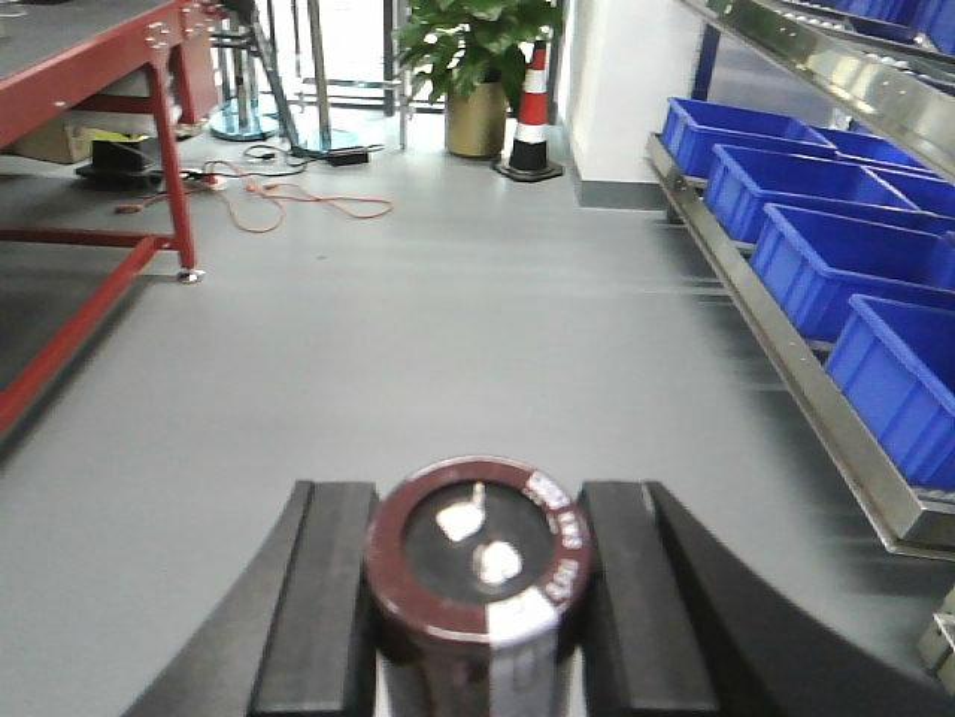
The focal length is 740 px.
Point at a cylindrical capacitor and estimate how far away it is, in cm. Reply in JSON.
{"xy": [479, 544], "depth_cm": 10.2}
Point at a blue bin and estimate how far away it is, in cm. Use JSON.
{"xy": [890, 362], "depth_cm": 124.8}
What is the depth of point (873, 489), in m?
1.222
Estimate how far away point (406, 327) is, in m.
2.114
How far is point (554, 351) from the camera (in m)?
2.043
